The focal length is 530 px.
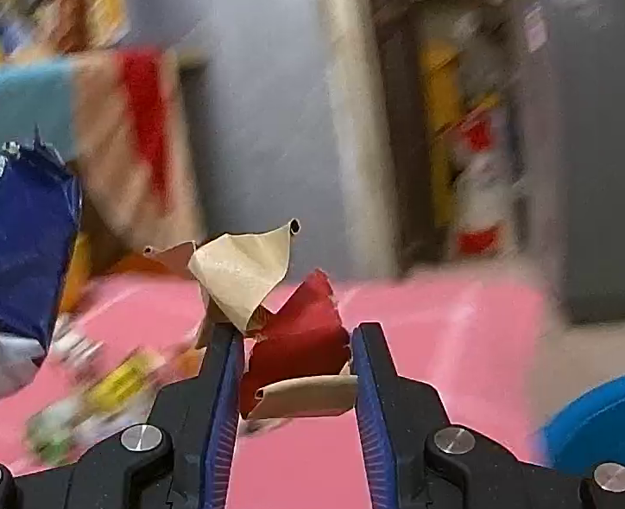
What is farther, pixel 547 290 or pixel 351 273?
pixel 547 290

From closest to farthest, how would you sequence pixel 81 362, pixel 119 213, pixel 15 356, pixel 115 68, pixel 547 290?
1. pixel 15 356
2. pixel 81 362
3. pixel 115 68
4. pixel 119 213
5. pixel 547 290

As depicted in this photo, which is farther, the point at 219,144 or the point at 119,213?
the point at 219,144

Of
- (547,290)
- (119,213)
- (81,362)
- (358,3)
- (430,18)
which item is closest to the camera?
(81,362)

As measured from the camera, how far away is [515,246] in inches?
66.04

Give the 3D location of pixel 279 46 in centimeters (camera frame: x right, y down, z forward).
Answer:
(-5.0, -32.2, 78.0)

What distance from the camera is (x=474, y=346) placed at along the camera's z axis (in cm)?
32.6

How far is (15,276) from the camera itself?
0.567 feet

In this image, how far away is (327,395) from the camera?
4.63 inches

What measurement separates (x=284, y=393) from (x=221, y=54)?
79.1 centimetres

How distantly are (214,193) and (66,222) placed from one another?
710mm

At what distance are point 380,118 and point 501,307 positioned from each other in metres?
0.51

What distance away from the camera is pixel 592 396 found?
0.38 m

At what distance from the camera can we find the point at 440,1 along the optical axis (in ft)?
5.47

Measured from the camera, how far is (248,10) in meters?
0.77

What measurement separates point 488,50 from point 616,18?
67.5 centimetres

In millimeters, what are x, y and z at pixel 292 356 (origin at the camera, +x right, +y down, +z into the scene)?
(-4, 23, 118)

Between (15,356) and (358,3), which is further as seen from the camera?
(358,3)

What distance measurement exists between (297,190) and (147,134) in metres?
0.28

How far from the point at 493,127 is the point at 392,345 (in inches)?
55.78

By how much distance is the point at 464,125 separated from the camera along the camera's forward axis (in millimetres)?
1605

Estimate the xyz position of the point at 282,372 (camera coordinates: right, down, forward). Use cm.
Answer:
(-0.7, 2.7, 11.9)

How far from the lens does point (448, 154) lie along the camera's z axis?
167.7 cm
